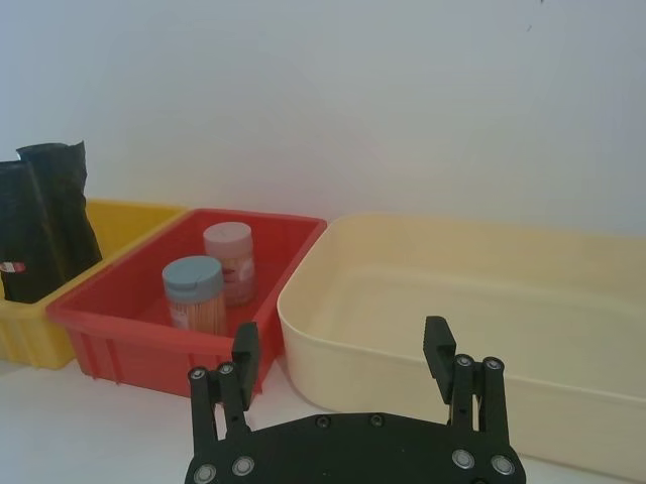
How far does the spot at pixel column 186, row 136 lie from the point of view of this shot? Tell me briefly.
Roughly 572 mm.
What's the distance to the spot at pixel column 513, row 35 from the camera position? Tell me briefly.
The camera is 401 mm from the spot at pixel column 513, row 35.
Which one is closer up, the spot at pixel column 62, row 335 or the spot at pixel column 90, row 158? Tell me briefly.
The spot at pixel column 62, row 335 is nearer.
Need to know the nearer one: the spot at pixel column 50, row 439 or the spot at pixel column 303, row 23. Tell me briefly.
The spot at pixel column 50, row 439 is nearer.
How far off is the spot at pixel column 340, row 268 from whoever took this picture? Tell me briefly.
Somewhere near 478 mm.
